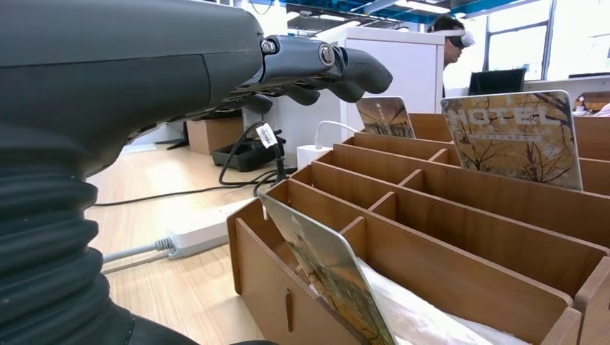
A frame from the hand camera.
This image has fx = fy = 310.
Where along the depth axis is the surface at (508, 259), counting from the camera?
1: 40.0 inches 2: 10.0 inches 3: 20.0 inches 4: 5.0 inches
4
If I'm looking through this camera, how far away is the surface at (544, 325)?
1: 19.6 inches 2: 6.7 inches 3: 3.9 inches 4: 11.4 inches
3
How far off is the surface at (508, 259) from the surface at (544, 325)?
1: 0.4 inches 2: 1.3 inches 3: 0.7 inches
2
Give me the range from the camera to the surface at (362, 238).
1: 6.7 inches 2: 2.3 inches 3: 3.3 inches 4: 4.7 inches
1
In this picture, how far from the camera is the surface at (397, 76)?
1: 9.2 inches 2: 17.8 inches
2
